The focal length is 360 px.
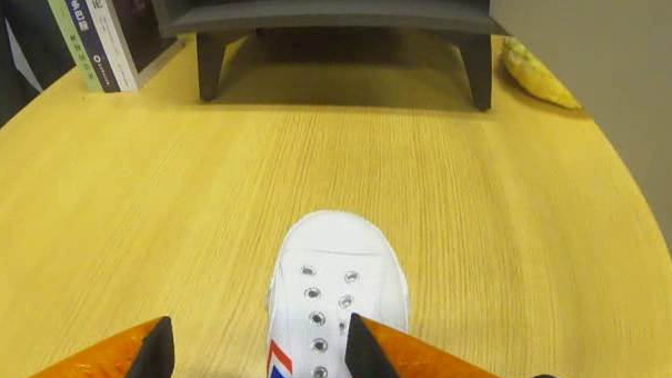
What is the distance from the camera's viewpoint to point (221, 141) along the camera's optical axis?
0.354m

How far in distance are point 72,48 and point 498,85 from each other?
589 millimetres

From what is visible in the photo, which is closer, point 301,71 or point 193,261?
point 193,261

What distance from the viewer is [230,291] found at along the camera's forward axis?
0.798 feet

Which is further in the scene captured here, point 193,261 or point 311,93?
point 311,93

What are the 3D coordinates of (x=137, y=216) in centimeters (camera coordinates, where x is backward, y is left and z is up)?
(-28.9, 17.6, -2.9)

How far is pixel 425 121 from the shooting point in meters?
0.367

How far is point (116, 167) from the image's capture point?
33.3 cm

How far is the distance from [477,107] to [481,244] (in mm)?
196

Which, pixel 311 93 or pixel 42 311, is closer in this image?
pixel 42 311

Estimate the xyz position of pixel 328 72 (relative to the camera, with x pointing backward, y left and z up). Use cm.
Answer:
(-43.9, 0.6, 16.7)

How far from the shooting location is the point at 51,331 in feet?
0.662

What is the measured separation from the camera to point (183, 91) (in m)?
0.424

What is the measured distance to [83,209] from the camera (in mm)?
293

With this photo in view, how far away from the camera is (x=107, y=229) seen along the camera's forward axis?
278 mm

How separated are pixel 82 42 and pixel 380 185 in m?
0.445

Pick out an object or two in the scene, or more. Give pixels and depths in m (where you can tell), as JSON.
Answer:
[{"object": "white canvas shoe", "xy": [337, 289]}, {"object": "pale grey panel", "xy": [612, 56]}, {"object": "wooden table", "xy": [123, 190], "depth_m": 0.311}]

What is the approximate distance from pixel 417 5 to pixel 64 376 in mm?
407
